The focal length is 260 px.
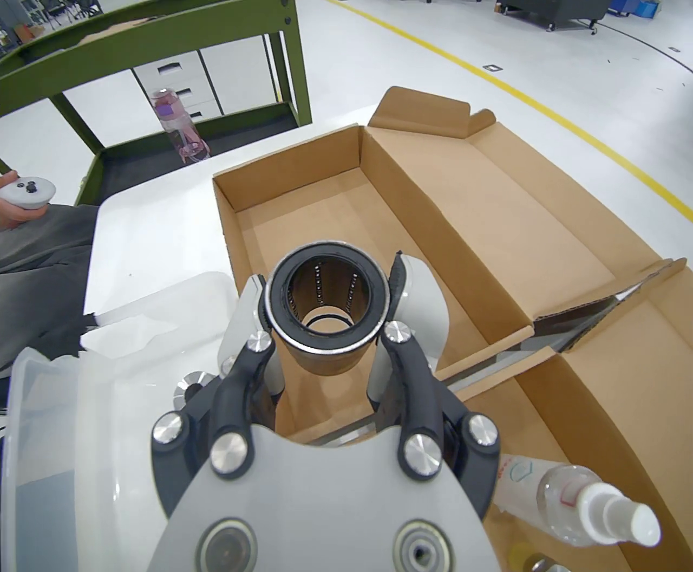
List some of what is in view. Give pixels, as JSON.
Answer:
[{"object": "black cylindrical bearing", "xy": [327, 317]}]

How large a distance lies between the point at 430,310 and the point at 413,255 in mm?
221

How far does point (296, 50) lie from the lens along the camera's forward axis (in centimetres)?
46.3

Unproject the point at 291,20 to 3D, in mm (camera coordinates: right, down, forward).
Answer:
(-76, -450, 428)

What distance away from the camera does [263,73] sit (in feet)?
5.126

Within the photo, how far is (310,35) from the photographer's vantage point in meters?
2.441

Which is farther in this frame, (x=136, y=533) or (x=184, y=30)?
(x=184, y=30)

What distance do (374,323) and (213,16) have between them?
58.1cm

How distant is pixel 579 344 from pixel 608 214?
0.817 ft

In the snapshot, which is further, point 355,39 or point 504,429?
point 355,39

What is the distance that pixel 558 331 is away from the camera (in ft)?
0.610

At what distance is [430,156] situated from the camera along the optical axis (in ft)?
1.089

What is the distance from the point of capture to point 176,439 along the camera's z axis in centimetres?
6.5

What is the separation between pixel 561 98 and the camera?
5.011 ft

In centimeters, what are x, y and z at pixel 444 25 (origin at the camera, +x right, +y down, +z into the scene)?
(107.7, -246.6, 233.8)

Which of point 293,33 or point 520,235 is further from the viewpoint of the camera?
point 293,33

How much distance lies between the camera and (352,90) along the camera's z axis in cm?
177.3

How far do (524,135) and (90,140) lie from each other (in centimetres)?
193.2
